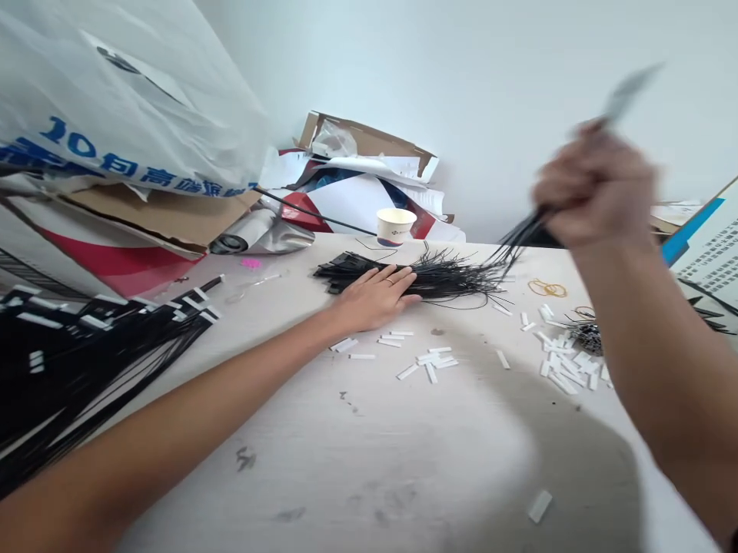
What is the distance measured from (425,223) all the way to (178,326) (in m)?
0.80

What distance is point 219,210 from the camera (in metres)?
0.36

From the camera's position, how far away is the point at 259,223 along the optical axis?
447 mm

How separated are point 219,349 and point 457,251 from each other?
1.445ft

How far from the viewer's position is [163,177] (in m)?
0.23

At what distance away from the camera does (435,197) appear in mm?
889

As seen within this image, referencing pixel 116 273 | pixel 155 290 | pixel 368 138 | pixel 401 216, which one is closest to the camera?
pixel 116 273

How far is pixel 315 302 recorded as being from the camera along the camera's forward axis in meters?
0.35

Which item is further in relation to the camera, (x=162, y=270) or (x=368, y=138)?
(x=368, y=138)

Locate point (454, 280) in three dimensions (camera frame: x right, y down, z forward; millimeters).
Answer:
(143, 9, 409)

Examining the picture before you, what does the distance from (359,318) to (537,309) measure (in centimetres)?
29.3

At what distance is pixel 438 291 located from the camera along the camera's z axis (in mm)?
385

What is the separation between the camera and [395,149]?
2.906 ft

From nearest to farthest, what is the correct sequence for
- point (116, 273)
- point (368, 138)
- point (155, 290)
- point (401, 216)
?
point (116, 273) < point (155, 290) < point (401, 216) < point (368, 138)

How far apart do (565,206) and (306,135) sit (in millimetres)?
830

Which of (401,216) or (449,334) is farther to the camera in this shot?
(401,216)

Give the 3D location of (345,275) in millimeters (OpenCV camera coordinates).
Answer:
(-36, -3, 390)

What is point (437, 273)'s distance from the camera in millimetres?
422

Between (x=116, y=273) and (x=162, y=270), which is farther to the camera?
(x=162, y=270)

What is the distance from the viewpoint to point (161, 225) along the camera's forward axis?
0.28 m

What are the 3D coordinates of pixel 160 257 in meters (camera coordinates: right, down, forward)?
(-0.271, -0.033, 0.331)

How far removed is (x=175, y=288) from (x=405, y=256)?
14.39 inches

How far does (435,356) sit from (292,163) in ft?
2.71
